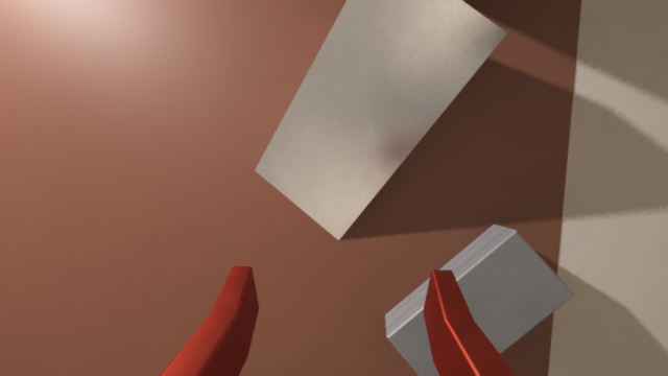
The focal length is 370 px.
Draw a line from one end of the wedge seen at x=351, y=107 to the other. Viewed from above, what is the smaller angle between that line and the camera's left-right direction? roughly 51 degrees
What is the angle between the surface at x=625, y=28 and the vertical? roughly 90 degrees
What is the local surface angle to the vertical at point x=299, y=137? roughly 62 degrees
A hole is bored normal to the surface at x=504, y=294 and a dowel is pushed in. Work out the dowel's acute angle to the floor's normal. roughly 0 degrees
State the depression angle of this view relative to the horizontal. roughly 83 degrees
